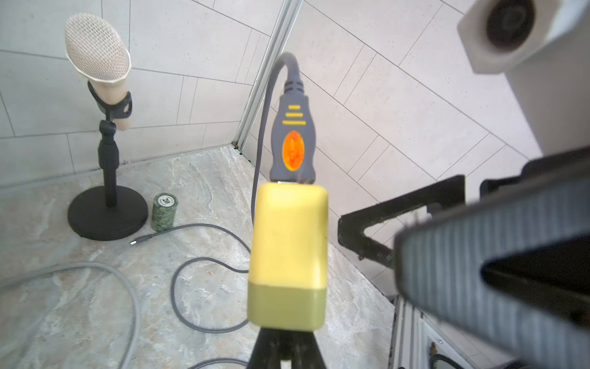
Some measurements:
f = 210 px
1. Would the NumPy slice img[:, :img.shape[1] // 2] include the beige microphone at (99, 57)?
yes
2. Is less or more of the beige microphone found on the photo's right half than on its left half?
less
